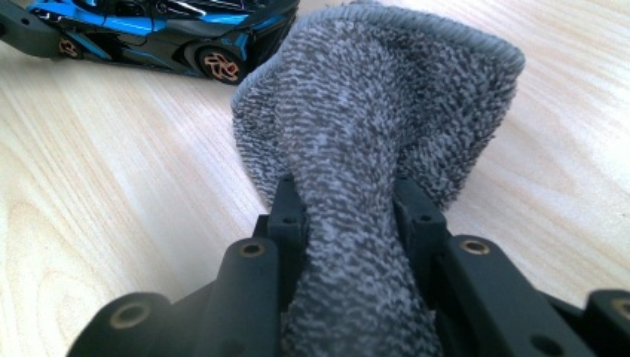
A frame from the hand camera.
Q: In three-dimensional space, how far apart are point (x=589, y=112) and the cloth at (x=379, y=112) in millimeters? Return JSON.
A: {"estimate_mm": 115}
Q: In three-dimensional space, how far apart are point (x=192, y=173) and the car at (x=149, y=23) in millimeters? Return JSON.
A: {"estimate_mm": 71}
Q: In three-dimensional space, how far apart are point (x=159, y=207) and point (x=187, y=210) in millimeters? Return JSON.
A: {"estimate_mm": 12}
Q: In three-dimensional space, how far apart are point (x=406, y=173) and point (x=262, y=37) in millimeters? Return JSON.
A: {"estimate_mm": 90}
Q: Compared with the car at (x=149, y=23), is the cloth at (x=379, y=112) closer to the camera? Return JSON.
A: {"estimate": true}
